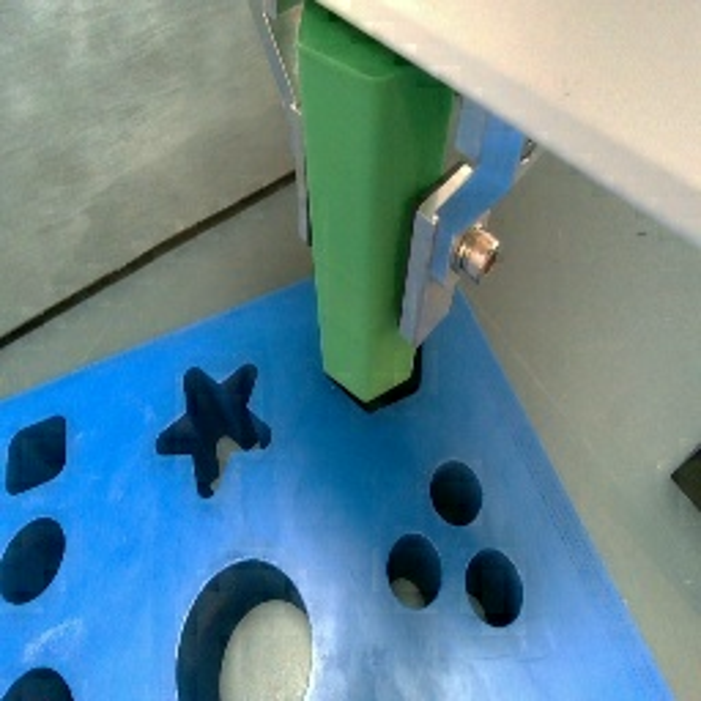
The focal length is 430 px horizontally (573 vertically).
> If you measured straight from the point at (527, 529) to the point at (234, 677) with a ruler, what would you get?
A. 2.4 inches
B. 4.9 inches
B
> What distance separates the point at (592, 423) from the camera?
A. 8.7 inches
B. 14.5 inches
A
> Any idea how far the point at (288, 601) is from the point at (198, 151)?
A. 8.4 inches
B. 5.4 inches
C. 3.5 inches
A
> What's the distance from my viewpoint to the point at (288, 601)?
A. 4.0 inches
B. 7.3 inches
B
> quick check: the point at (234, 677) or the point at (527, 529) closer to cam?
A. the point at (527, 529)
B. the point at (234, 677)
A
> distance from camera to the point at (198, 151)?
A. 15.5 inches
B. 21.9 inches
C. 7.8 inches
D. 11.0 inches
D
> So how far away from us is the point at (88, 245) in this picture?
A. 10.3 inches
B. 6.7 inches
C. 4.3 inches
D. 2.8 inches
A
